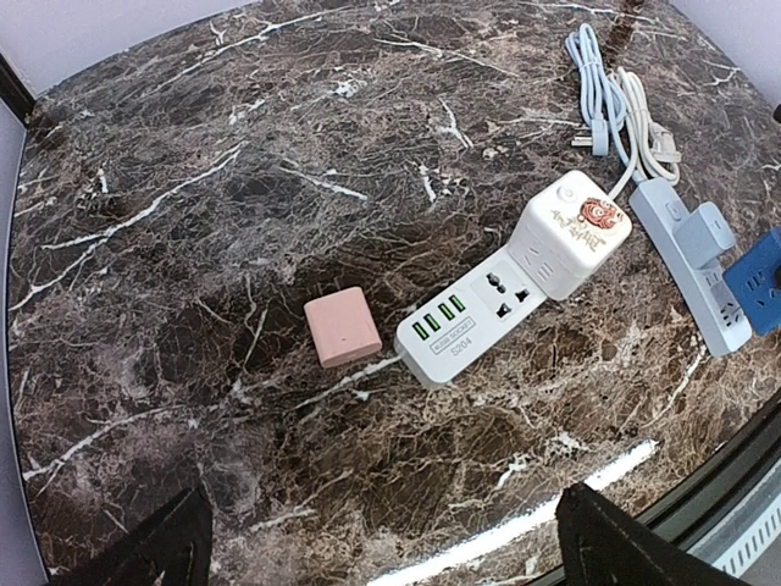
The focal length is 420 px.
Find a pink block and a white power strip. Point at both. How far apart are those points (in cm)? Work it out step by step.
Pink block: at (339, 320), depth: about 27.4 cm
White power strip: at (476, 311), depth: about 27.2 cm
Gap across the image: about 9.0 cm
Depth gap = 27.4 - 27.2 = 0.2 cm
Straight-line distance = sqrt(gap across the image^2 + depth gap^2) = sqrt(9.0^2 + 0.2^2) = 9.0 cm
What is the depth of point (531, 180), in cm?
35.0
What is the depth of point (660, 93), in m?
0.41
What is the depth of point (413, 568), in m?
0.24
